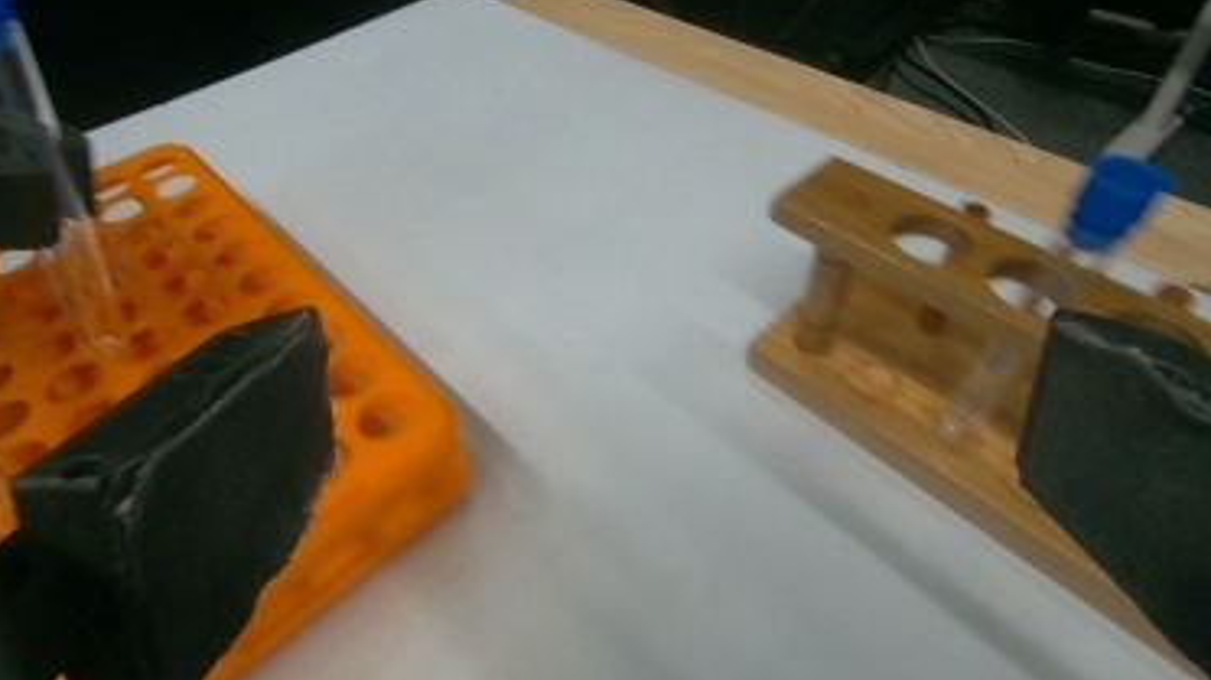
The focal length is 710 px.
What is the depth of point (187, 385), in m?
0.067
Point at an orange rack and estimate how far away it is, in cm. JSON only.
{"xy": [213, 271], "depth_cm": 27.2}
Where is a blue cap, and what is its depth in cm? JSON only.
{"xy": [1111, 203], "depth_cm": 16.0}
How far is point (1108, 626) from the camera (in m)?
0.208
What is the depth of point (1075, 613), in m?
0.211
